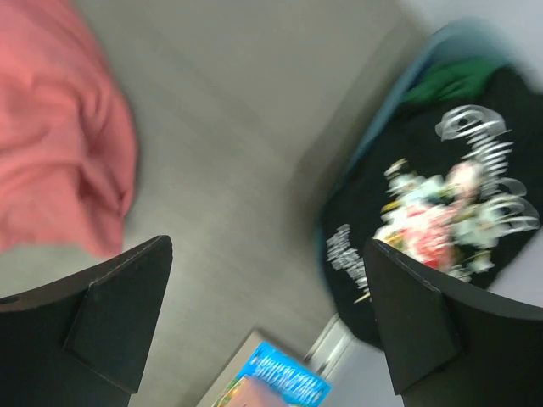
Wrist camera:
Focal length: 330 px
depth from camera for point column 377, row 14
(in inches)
Answer:
16.2
Estimate depth: point column 185, row 86. (in inches)
Answer:
13.6
Less than 6.9 inches from the camera: is that where point column 261, row 358 is? Yes or no?
Answer:
No.
how far away is point column 468, row 200 from the camera in this shot
(in inches)
Answer:
15.3
What's the distance from my viewpoint to point column 267, row 250 (inches)?
Answer:
15.7
Which one is more distant from the lens: point column 467, row 331 or point column 0, row 157?
Answer:
point column 0, row 157
Measure how far point column 261, row 358 and point column 467, row 331 are from each other. (in inches)
Answer:
13.8
If I drew a straight line from point column 468, row 200 to point column 0, row 157, how long would it be (inches)?
Answer:
18.2
